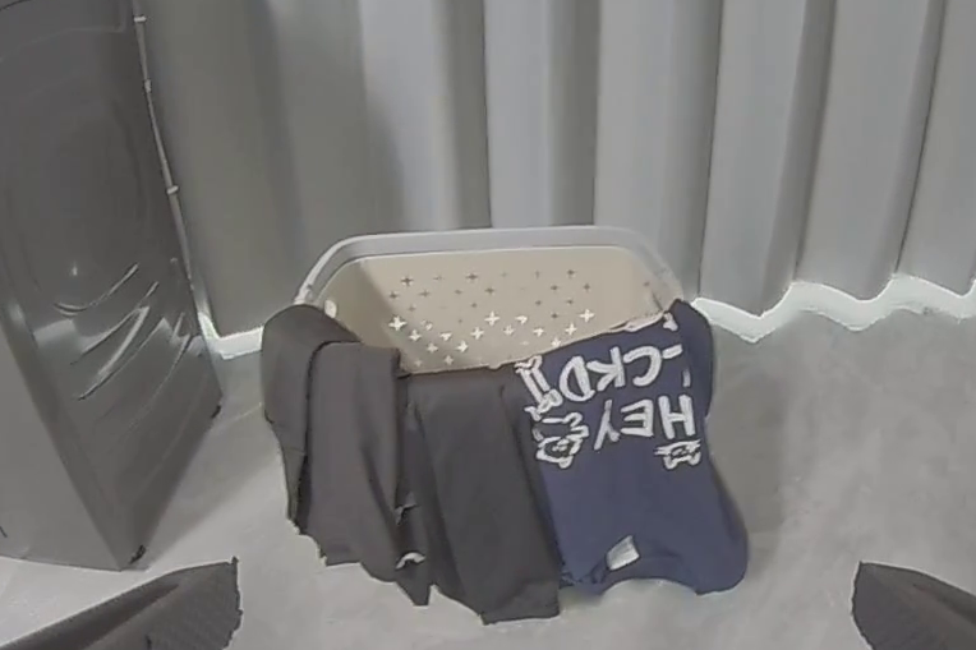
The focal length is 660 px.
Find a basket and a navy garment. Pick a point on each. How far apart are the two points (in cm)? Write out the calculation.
Basket: pixel (432, 296), depth: about 81.7 cm
Navy garment: pixel (620, 405), depth: about 56.5 cm
Offset across the image: about 21.2 cm
Depth offset = 81.7 - 56.5 = 25.2 cm
Straight-line distance = sqrt(offset across the image^2 + depth offset^2) = sqrt(21.2^2 + 25.2^2) = 32.9 cm
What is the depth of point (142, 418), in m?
0.777
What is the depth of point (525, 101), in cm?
104.7
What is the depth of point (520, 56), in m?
1.024
